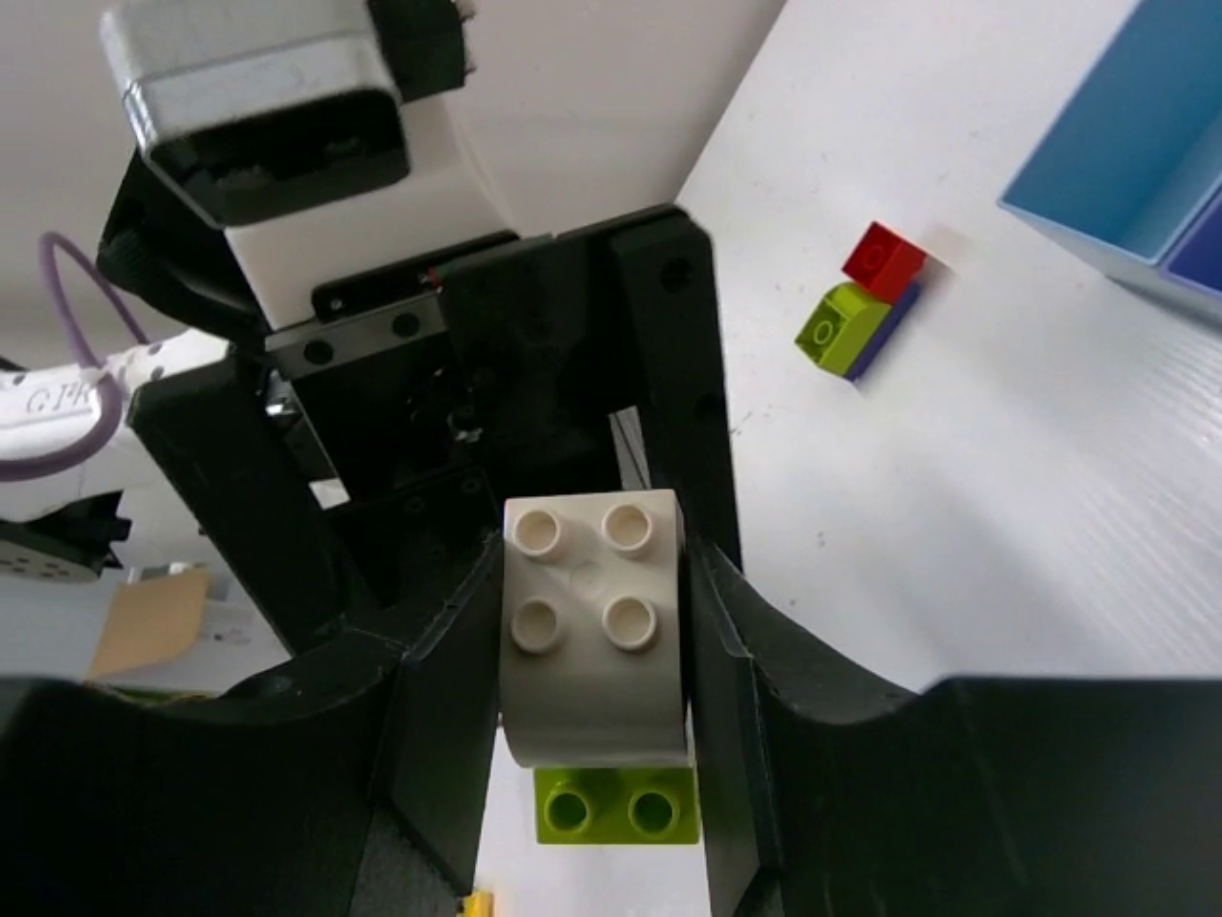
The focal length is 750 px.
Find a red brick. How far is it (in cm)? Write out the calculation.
Location: (884, 256)
Opposite edges: (855, 245), (909, 281)
Apparent size = sqrt((909 - 855)^2 + (281 - 245)^2) = 65 px
True size: about 3.7 cm
Depth = focal length * true size / apparent size = 750 * 3.7 / 65 = 42.7 cm
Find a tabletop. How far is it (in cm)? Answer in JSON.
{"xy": [1070, 497], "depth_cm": 30.7}
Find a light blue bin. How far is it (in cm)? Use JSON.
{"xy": [1146, 134], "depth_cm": 28.8}
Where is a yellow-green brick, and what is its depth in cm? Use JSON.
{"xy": [615, 807], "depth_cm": 13.4}
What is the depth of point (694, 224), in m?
0.165
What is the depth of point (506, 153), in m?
0.657
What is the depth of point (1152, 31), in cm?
26.6
